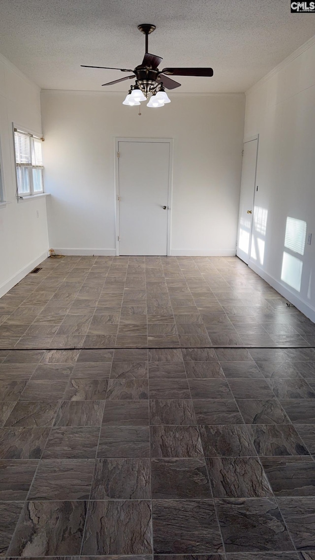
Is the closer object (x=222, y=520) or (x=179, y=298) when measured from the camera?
(x=222, y=520)

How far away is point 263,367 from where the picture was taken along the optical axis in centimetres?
298

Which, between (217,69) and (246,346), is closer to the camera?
(246,346)

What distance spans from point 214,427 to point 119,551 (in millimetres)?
905

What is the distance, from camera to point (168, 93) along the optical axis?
6.43 metres

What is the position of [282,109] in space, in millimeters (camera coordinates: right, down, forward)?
(1569, -2144, 4871)

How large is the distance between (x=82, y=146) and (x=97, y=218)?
123cm

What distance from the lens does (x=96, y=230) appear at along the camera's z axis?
7.01 metres

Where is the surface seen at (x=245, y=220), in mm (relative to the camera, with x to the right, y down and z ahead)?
(1499, -1020, 6609)

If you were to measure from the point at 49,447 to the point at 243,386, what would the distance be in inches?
53.0

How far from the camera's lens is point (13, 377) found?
2.79 meters

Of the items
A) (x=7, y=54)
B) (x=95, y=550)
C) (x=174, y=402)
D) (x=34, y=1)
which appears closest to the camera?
(x=95, y=550)

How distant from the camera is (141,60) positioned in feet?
16.0

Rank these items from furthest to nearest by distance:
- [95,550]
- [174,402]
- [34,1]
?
1. [34,1]
2. [174,402]
3. [95,550]

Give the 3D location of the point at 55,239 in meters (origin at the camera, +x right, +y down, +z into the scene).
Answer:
(-1.84, -0.74, 7.02)

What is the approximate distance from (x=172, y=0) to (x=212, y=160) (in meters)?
3.76

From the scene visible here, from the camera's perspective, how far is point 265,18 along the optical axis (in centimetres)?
345

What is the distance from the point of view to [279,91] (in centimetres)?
497

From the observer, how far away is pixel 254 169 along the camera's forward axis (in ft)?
19.8

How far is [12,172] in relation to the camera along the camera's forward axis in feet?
16.6

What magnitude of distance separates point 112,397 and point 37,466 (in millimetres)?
702

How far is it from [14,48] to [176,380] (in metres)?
4.07
